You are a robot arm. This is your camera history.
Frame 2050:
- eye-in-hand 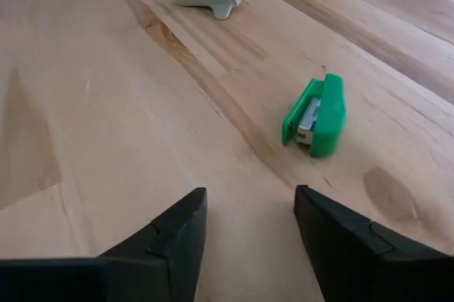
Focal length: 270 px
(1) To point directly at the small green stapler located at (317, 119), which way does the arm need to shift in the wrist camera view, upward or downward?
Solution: Up, in the camera frame.
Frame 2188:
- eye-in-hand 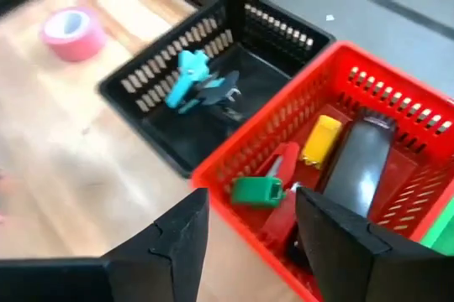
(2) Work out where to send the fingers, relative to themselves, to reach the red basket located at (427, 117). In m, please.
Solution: 0.122 meters right, 0.013 meters up and 0.083 meters forward, relative to the hand.
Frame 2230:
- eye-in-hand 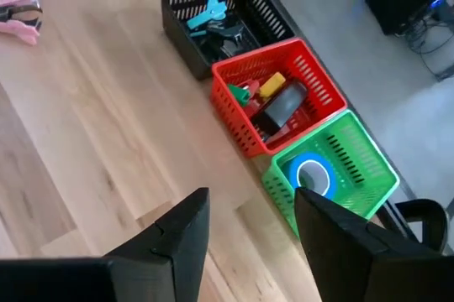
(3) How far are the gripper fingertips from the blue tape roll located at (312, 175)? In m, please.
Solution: Roughly 0.199 meters.
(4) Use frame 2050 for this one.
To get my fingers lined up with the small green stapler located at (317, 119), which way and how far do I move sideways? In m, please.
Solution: Just about 0.023 meters right.
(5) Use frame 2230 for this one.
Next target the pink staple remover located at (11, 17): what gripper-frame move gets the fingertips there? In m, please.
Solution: To get to the pink staple remover located at (11, 17): 0.229 meters left, 0.086 meters up and 0.204 meters forward.
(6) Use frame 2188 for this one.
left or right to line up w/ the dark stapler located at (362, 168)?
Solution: Right, judging by the image.
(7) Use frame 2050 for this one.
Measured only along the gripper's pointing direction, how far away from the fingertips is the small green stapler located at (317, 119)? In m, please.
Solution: Something like 0.008 meters.
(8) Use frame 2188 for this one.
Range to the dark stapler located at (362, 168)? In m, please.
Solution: Somewhere near 0.160 meters.
